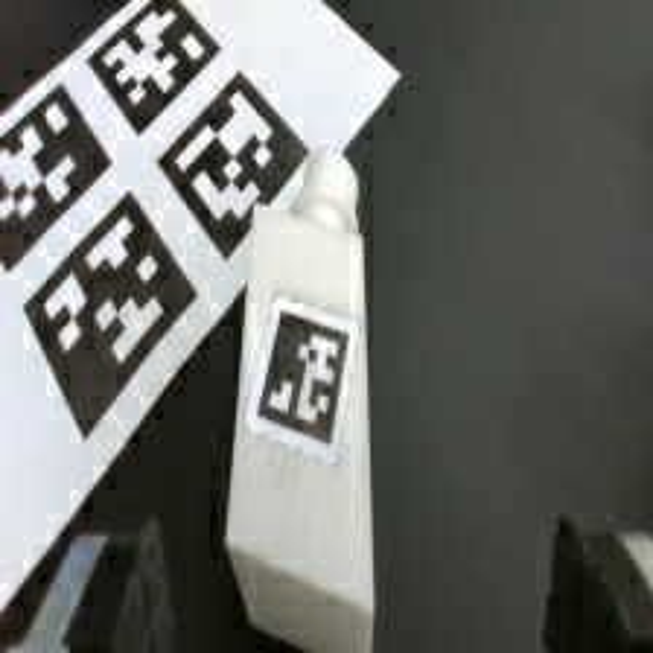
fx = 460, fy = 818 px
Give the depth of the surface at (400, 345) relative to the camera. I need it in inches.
6.6 in

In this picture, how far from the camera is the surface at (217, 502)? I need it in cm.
14.8 cm

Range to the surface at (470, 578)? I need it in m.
0.139 m

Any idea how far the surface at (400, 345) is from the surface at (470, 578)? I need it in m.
0.051 m

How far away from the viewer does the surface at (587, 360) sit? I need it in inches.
6.4 in

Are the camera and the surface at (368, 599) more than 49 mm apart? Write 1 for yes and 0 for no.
1

